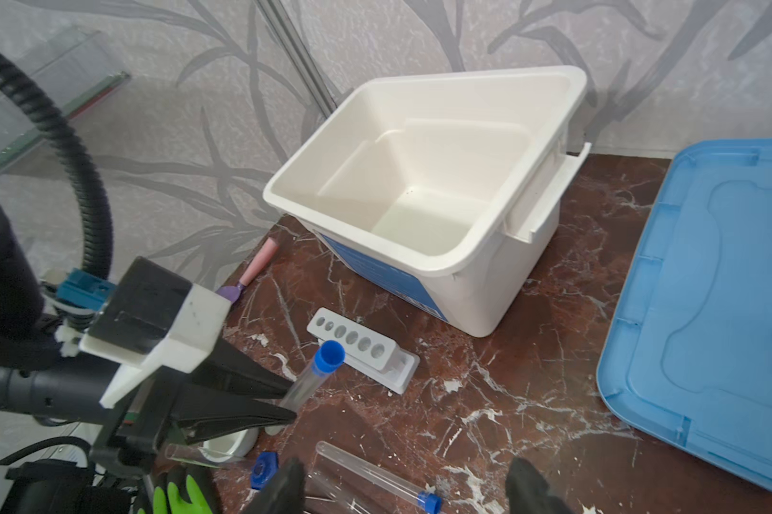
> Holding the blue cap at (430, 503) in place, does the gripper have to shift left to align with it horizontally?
no
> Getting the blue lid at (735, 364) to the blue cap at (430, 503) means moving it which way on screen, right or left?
left
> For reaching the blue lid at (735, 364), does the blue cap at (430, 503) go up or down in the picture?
up
